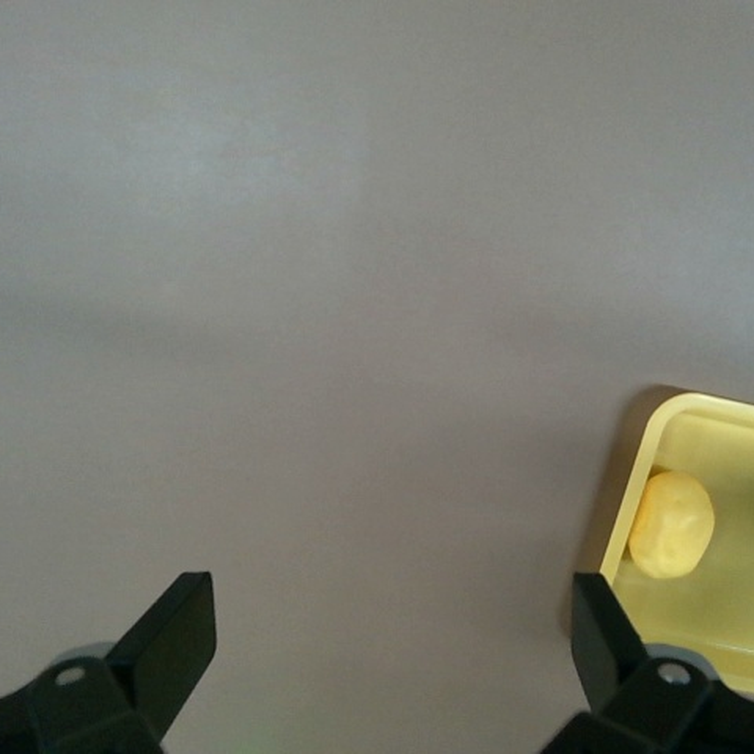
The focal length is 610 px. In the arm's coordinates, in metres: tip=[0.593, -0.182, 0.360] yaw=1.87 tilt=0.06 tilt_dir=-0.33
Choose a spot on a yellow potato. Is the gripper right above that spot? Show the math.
Yellow potato: pixel (673, 525)
Going straight down, the gripper lands at: (435, 399)
Error right in the image ~ 0.191 m
Error up in the image ~ -0.101 m
Image right, in the arm's axes = (cos(yaw), sin(yaw)) = (cos(1.87), sin(1.87)) = (-0.295, 0.956)
Image up, in the arm's axes = (-sin(yaw), cos(yaw)) = (-0.956, -0.295)
Move = error right * image right + error up * image up = 0.191 * (-0.295, 0.956) + (-0.101) * (-0.956, -0.295) = (0.040, 0.212) m
Goal = tip + move = (0.593, -0.182) + (0.040, 0.212) = (0.633, 0.030) m
Distance to move = sqrt(0.040**2 + 0.212**2) = 0.216 m
Lined up (within 0.02 m)? 0.216 >= 0.02, so no
